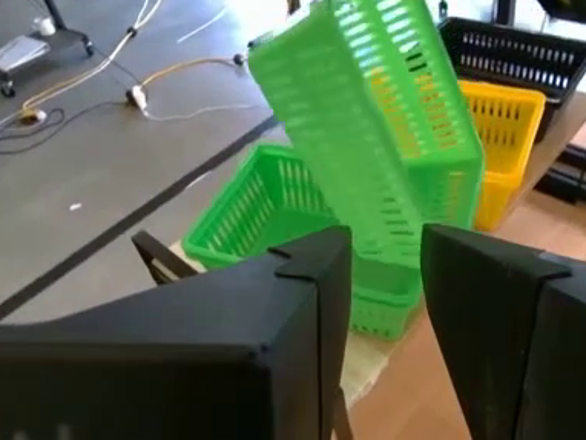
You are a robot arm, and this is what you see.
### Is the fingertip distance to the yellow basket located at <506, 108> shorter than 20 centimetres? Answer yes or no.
no

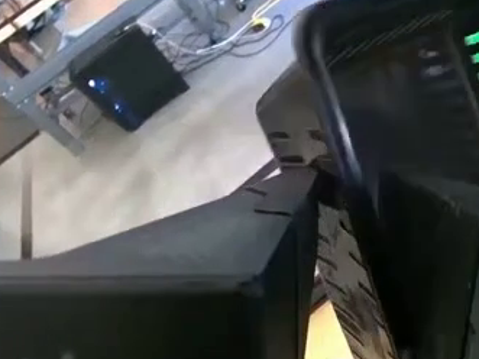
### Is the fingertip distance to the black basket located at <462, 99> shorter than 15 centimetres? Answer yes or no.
yes

